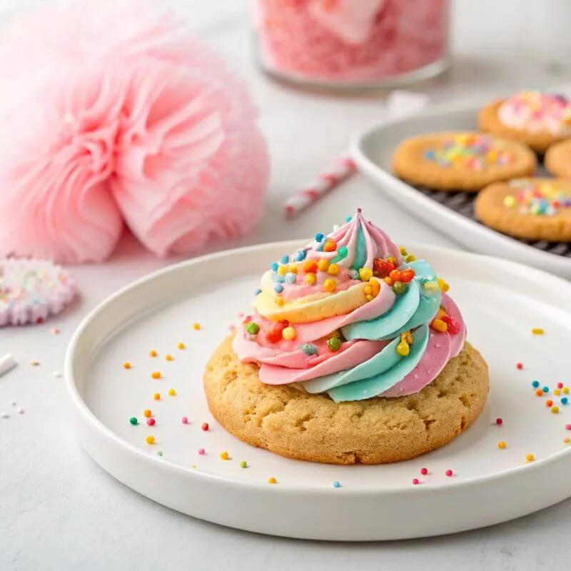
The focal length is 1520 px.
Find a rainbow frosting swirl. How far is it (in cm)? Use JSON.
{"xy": [350, 319], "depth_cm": 39.6}
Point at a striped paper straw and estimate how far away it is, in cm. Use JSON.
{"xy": [320, 186], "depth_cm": 57.4}
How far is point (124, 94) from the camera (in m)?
0.51
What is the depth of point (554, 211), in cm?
51.8
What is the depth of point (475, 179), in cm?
55.3
